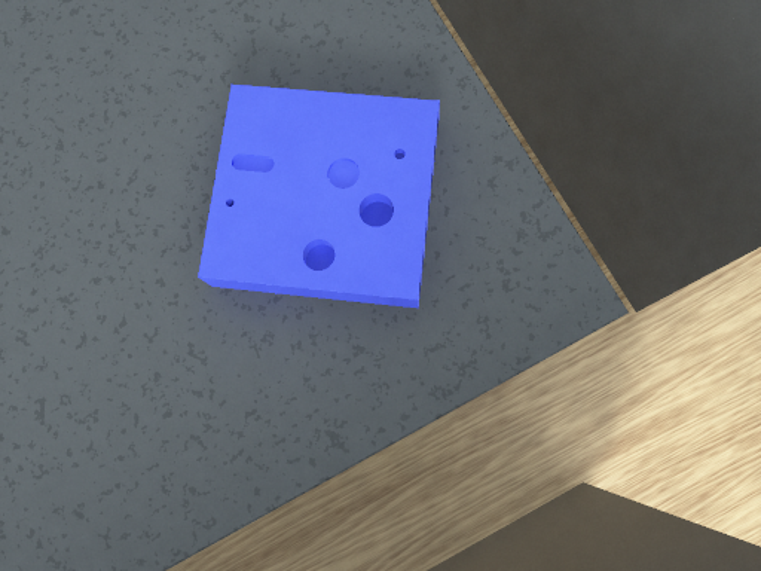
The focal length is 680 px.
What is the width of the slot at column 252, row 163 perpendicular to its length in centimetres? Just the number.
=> 1.7
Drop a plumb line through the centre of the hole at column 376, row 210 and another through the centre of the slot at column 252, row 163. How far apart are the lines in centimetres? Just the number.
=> 13.2
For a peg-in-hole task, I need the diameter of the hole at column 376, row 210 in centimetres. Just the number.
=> 3.4
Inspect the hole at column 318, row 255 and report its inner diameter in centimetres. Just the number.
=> 3.1
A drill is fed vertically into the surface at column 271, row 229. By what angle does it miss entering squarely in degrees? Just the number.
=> 0
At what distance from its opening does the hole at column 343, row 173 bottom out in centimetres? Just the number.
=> 0.6
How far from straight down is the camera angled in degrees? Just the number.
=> 12
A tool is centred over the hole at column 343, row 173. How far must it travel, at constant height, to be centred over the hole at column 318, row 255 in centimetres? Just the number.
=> 8.5
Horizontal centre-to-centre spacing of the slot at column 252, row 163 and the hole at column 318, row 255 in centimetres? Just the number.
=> 11.6
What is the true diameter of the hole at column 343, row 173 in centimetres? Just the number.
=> 3.1
